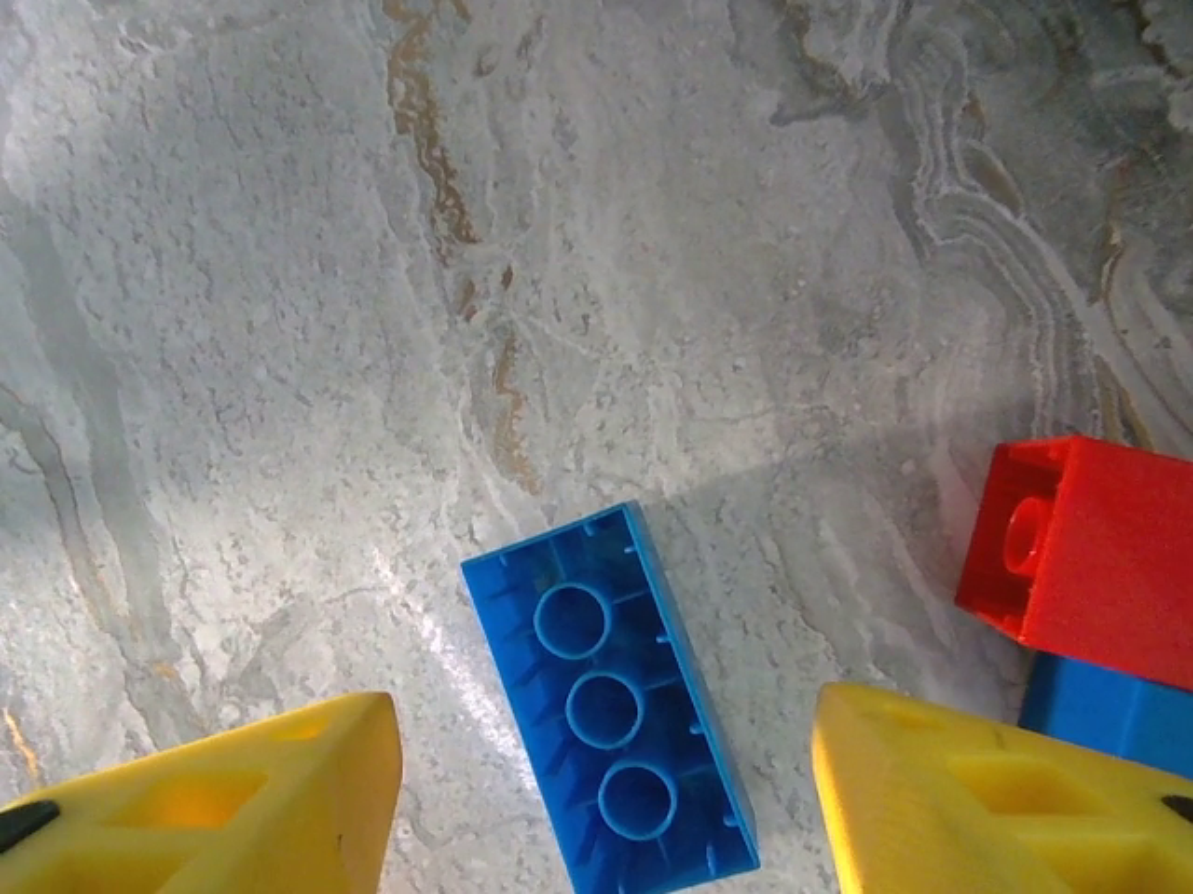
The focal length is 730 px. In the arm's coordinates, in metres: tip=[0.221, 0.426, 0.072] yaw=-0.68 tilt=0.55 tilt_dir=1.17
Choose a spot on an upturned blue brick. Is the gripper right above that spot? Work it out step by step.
Upturned blue brick: at (606, 699)
Where the gripper would land: (637, 670)
Offset right in the picture ≈ -0.006 m
Offset up in the picture ≈ -0.006 m
Picture right, in the arm's axes = (cos(yaw), sin(yaw)) = (cos(-0.68), sin(-0.68)) = (0.778, -0.629)
Picture up, in the arm's axes = (-sin(yaw), cos(yaw)) = (0.629, 0.778)
Move = offset right × picture right + offset up × picture up = -0.006 × (0.778, -0.629) + (-0.006) × (0.629, 0.778) = (-0.008, -0.001) m
New position = tip + move = (0.221, 0.426) + (-0.008, -0.001) = (0.213, 0.425) m
Distance to move = √((-0.008)² + (-0.001)²) = 0.008 m
Lined up (within 0.02 m)? 0.008 < 0.02, so yes
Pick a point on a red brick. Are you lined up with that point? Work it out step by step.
Red brick: at (1082, 561)
Where the gripper would land: (637, 670)
Offset right in the picture ≈ 0.066 m
Offset up in the picture ≈ 0.019 m
Picture right, in the arm's axes = (cos(yaw), sin(yaw)) = (cos(-0.68), sin(-0.68)) = (0.778, -0.629)
Picture up, in the arm's axes = (-sin(yaw), cos(yaw)) = (0.629, 0.778)
Move = offset right × picture right + offset up × picture up = 0.066 × (0.778, -0.629) + 0.019 × (0.629, 0.778) = (0.063, -0.027) m
New position = tip + move = (0.221, 0.426) + (0.063, -0.027) = (0.284, 0.399) m
Distance to move = √(0.063² + (-0.027)²) = 0.069 m
Lined up (within 0.02 m)? 0.069 ≥ 0.02, so no
